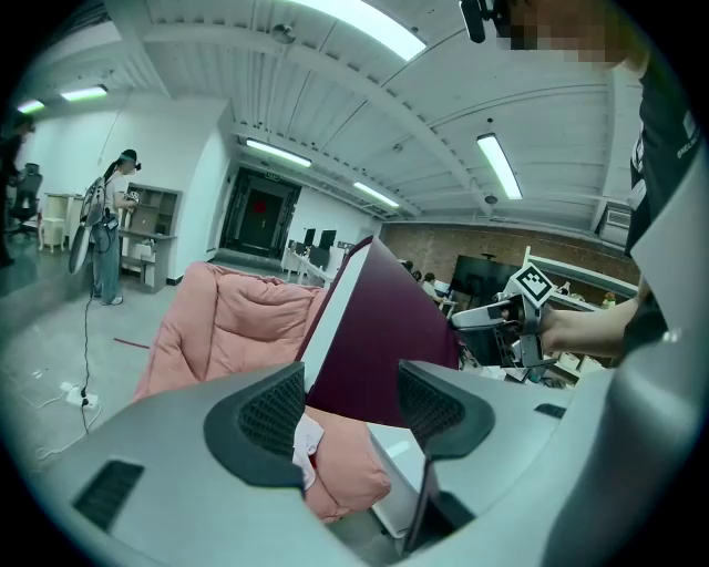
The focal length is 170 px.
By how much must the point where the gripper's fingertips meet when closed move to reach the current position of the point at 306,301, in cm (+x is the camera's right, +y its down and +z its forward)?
(-20.7, 5.2, 61.1)

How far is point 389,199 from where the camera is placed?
3.843 m

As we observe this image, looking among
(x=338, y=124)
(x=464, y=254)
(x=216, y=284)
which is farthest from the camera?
(x=464, y=254)

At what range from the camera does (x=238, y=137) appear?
270.2 cm

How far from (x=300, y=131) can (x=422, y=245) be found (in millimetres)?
4121

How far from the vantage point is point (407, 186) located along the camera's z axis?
3668 mm

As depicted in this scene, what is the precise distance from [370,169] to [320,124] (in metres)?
1.534

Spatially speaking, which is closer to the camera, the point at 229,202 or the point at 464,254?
the point at 464,254

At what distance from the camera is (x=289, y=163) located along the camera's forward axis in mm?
3645

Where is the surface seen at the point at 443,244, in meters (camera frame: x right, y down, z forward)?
(2.429, -0.892, 4.064)

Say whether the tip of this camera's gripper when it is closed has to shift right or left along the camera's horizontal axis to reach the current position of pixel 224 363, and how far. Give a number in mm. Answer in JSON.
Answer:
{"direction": "left", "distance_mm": 476}

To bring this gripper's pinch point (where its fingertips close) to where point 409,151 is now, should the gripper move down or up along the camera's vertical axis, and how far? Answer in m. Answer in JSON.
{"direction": "up", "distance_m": 2.169}

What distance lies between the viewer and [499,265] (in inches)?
96.71

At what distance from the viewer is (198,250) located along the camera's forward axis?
8.616 feet

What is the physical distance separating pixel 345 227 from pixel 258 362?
4.947 m

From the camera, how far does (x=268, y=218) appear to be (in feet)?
15.672

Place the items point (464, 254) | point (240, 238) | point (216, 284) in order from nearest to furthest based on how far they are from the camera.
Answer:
point (216, 284)
point (464, 254)
point (240, 238)

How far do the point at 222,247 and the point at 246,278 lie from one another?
500.7 cm

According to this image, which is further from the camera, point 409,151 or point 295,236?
point 295,236

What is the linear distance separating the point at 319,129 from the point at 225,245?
407.1 centimetres

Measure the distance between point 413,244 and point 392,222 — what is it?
115.9 centimetres

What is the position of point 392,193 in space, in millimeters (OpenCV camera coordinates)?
(1104, -2273, 4157)

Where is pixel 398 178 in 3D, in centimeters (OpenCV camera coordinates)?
(106.3, -225.6, 342.5)

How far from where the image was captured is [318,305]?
2.397 ft

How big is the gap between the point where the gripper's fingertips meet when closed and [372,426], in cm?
66.9

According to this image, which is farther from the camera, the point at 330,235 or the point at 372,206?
the point at 372,206

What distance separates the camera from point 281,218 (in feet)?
15.940
